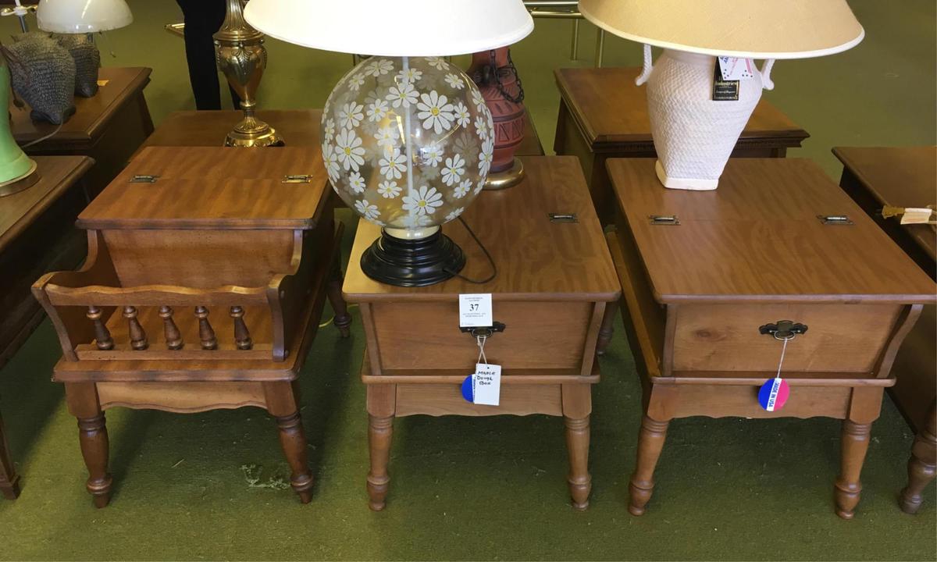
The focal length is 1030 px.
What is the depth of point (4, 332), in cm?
217.9
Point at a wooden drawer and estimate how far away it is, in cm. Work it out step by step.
Location: (503, 348)
Edge pixels: (378, 336), (587, 332)
Span in pixels = √((587 - 378)² + (336 - 332)²) = 209 px
Physical span ≈ 40.4 cm
Distance = focal length × physical span / span in pixels = 1030 × 40.4 / 209 = 199.1 cm
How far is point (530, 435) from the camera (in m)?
2.410
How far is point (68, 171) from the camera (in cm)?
232.4
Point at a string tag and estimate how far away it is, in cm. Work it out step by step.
Location: (776, 385)
Edge pixels: (769, 411), (791, 333)
Span in pixels = √((791 - 769)² + (411 - 333)²) = 81 px
Physical span ≈ 15.6 cm
Distance = focal length × physical span / span in pixels = 1030 × 15.6 / 81 = 198.4 cm
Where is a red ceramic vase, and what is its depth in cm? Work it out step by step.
Location: (500, 103)
Edge pixels: (492, 51), (510, 168)
Span in pixels = √((510 - 492)² + (168 - 51)²) = 118 px
Physical span ≈ 26.1 cm
Distance = focal length × physical span / span in pixels = 1030 × 26.1 / 118 = 227.8 cm
